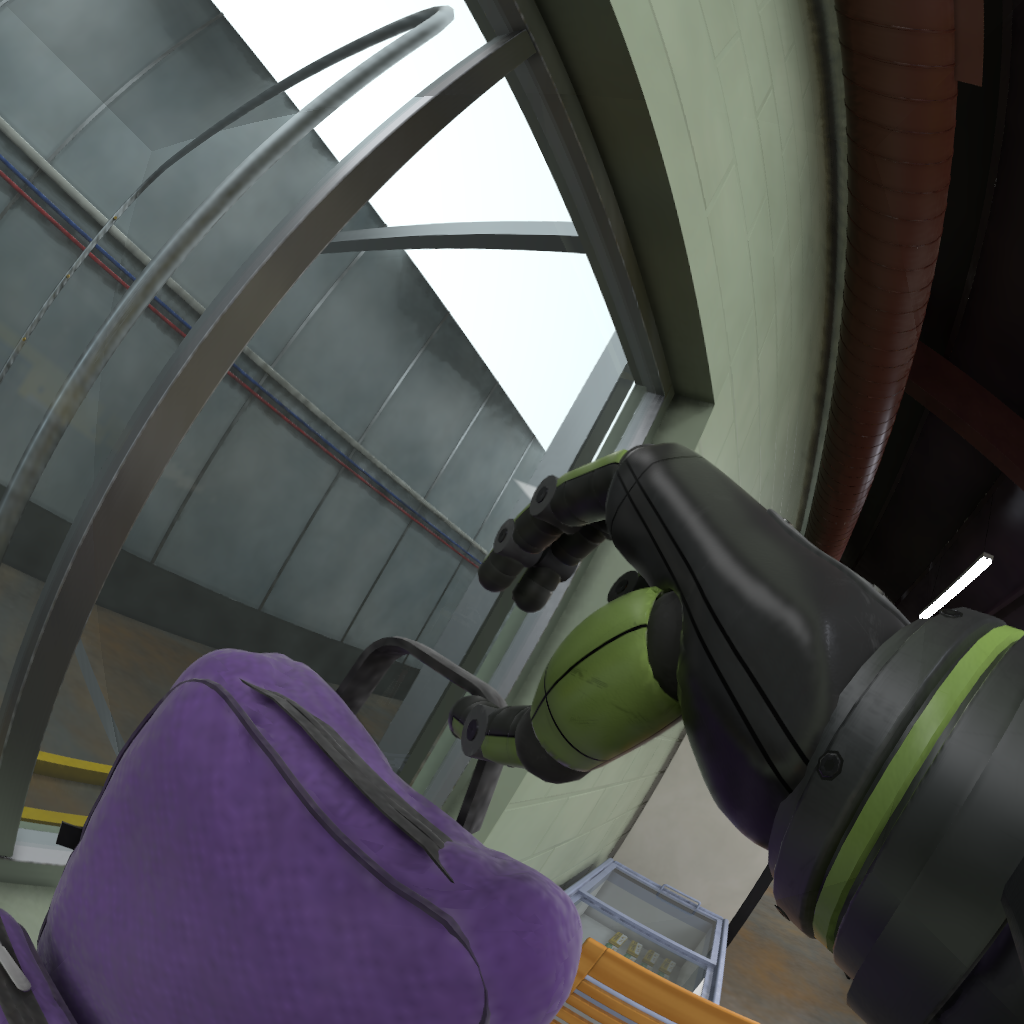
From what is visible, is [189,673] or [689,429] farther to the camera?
[689,429]

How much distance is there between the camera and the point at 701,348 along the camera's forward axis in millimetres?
929

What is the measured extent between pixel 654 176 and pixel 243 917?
84.0cm

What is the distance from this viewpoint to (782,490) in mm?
2622

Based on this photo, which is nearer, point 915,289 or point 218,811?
point 218,811

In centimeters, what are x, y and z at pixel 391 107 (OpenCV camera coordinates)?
(-81.2, -272.7, 281.1)

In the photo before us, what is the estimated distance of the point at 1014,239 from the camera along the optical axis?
7.564 feet

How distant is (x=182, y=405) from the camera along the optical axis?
1.136 ft

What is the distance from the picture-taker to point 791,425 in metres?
2.204

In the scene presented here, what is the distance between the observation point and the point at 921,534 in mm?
6087

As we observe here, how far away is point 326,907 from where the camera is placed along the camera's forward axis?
0.449ft

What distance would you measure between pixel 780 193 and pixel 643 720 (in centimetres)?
148.9

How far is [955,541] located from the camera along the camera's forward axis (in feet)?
17.636

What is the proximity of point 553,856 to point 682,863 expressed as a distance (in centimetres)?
134.4

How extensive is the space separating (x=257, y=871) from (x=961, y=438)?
6.510 m

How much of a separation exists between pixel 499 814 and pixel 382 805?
2.792ft

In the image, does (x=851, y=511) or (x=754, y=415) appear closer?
(x=754, y=415)

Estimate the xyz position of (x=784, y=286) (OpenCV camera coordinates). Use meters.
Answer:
(0.818, -0.677, 1.359)

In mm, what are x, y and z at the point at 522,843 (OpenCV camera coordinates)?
(24, 761, 1062)

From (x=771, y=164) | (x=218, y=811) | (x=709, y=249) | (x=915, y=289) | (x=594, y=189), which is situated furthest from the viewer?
(x=915, y=289)

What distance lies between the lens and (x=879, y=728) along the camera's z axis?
51 mm

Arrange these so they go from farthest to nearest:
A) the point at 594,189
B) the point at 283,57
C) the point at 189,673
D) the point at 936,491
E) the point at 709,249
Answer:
1. the point at 936,491
2. the point at 283,57
3. the point at 709,249
4. the point at 594,189
5. the point at 189,673
